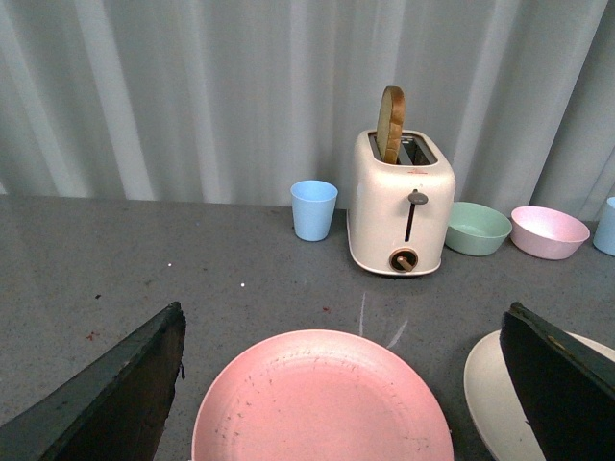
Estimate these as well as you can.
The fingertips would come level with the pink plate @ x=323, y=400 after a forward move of 18.2 centimetres.
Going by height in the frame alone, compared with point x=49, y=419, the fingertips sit higher.
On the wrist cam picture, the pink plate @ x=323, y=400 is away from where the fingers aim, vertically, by 27.8 centimetres down.
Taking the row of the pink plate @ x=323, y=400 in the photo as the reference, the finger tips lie above it.
